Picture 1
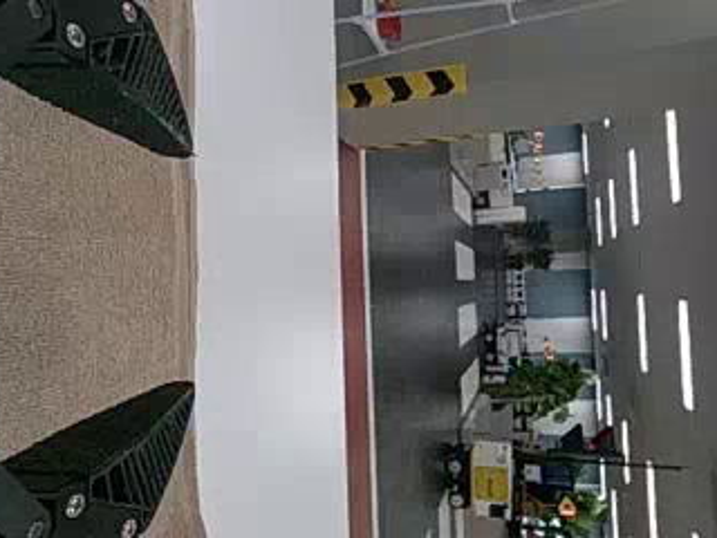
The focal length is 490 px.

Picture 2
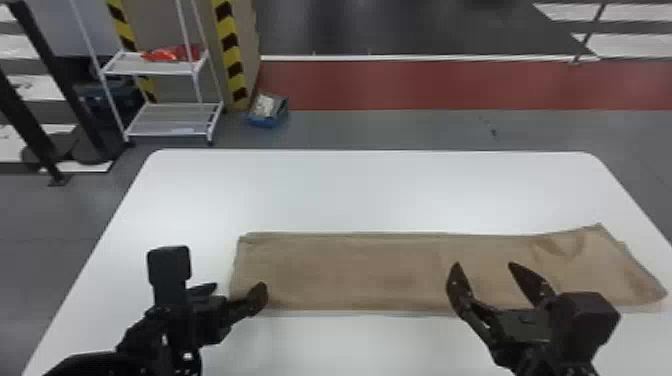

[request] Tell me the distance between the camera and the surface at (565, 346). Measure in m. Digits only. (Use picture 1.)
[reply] 8.90
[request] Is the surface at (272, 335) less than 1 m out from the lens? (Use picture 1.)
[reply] Yes
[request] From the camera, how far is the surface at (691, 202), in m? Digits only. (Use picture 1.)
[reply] 5.13
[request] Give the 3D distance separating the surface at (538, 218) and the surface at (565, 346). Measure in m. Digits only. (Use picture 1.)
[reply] 2.45
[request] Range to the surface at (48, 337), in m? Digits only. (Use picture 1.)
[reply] 0.26
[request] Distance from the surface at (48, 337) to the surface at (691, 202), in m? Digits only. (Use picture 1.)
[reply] 6.24
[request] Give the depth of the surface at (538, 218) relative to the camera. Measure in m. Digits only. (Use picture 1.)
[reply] 9.02
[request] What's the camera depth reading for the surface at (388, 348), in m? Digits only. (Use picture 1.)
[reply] 3.84
